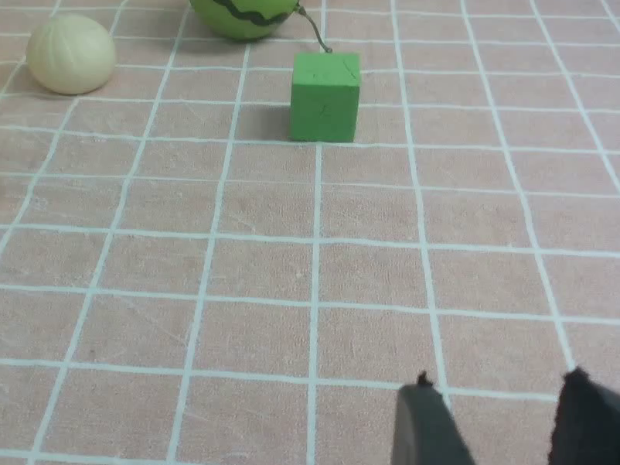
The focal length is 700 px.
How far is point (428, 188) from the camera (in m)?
0.352
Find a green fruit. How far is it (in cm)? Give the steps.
Position in the image: (243, 5)
Opposite edges: (192, 7), (295, 7)
Size in pixels = 295 - 192 = 103 px
Physical size ~ 6.6 cm
Depth = focal length * physical size / size in pixels = 700 * 6.6 / 103 = 44.9 cm
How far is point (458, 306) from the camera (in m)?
0.293
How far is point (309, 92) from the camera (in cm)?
36.9
